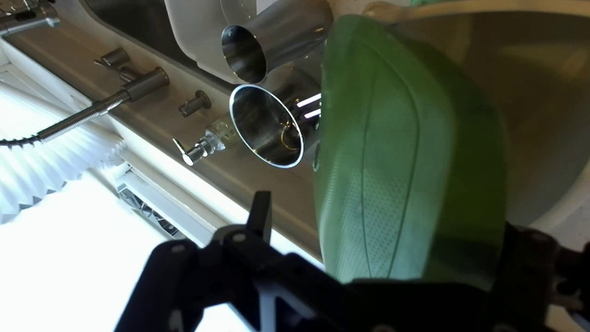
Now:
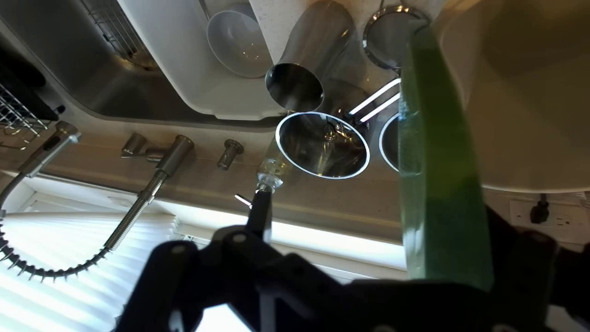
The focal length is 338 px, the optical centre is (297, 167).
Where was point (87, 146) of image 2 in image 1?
[71, 39]
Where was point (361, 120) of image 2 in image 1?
[305, 115]
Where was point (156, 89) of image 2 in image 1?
[161, 17]
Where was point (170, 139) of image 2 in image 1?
[149, 68]
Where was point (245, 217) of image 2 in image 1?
[181, 166]
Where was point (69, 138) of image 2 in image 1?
[45, 19]
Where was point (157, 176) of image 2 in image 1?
[120, 94]
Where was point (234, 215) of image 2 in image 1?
[172, 160]
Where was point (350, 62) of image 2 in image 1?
[322, 62]
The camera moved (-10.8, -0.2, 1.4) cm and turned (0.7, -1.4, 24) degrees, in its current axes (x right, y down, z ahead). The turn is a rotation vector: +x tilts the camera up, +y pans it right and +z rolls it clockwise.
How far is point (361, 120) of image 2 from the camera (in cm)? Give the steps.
In image 1: (305, 115)
Lens distortion: small
With the camera's turn undone = (305, 115) rotated by (-0.7, 1.4, -24) degrees = (292, 119)
Parallax in x = 292 - 361 = -69 px
Pixels from centre = 292 - 297 = -5 px
Depth = (focal length · move right - pixels from centre · move ahead) / parallax = (338 · (-10.8) - (-5) · 1.4) / (-69) = (-3650.4 - (-7)) / (-69) = -3643.4 / (-69) = 52.8 cm
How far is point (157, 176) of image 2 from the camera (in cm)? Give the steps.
In image 1: (120, 94)
Lens distortion: small
With the camera's turn undone = (120, 94) rotated by (-0.7, 1.4, -24) degrees = (117, 175)
Parallax in x = 117 - 157 = -40 px
Pixels from centre = 117 - 297 = -180 px
Depth = (focal length · move right - pixels from centre · move ahead) / parallax = (338 · (-10.8) - (-180) · 1.4) / (-40) = (-3650.4 - (-252)) / (-40) = -3398.4 / (-40) = 85.0 cm
